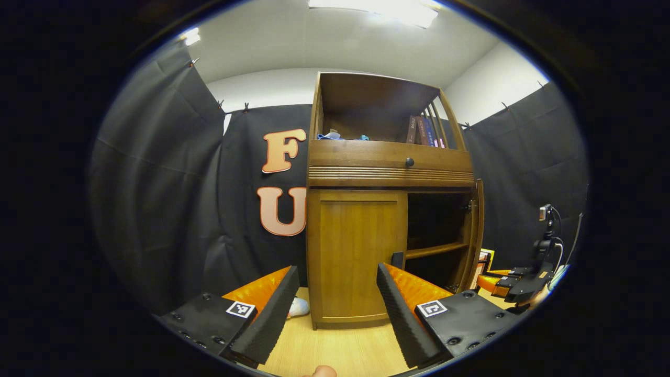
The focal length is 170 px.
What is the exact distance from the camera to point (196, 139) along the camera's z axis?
2.089ft

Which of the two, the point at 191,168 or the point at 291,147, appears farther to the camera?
the point at 291,147

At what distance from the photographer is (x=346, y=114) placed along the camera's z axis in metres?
0.88

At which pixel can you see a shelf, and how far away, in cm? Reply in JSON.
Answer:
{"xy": [436, 250], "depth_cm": 44.8}

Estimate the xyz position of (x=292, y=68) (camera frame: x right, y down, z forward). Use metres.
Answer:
(-0.649, -2.140, 1.853)

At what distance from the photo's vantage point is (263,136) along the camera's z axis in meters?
0.98

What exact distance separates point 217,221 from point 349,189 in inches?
31.69

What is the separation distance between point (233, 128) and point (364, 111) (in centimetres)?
91.6

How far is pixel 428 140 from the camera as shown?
26.69 inches

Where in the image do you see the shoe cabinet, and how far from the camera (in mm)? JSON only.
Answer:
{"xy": [389, 173], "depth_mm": 448}

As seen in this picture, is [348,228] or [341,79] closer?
[348,228]

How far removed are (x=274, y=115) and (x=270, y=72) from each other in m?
1.76

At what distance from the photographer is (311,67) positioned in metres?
1.86

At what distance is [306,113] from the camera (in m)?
1.04

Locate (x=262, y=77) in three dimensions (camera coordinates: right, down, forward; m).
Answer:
(-1.099, -1.969, 1.811)

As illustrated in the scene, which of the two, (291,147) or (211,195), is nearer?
(211,195)

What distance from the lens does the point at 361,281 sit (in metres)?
0.42

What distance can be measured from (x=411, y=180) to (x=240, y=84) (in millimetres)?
2811

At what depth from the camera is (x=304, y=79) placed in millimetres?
1843

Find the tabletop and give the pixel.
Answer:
(341, 351)
